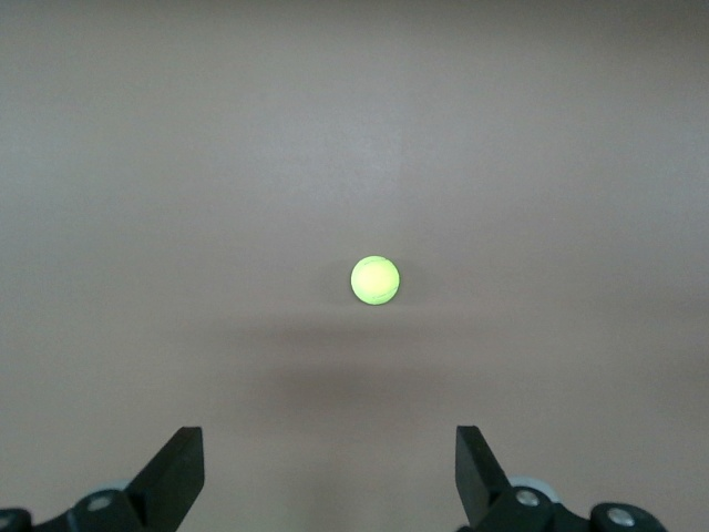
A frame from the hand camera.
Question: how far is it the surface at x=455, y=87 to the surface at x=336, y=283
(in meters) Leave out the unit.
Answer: 0.321

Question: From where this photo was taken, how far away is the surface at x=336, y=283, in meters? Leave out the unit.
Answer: 0.625

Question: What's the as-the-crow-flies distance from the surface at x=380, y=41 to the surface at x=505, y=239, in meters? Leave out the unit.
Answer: 0.326

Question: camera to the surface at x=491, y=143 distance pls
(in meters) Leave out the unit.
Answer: 0.601

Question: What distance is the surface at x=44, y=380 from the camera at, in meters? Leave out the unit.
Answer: 0.630

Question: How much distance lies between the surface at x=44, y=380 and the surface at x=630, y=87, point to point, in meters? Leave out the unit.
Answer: 0.941

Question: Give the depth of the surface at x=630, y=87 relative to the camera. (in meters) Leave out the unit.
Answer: 0.590

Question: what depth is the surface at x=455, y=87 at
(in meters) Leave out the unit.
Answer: 0.592

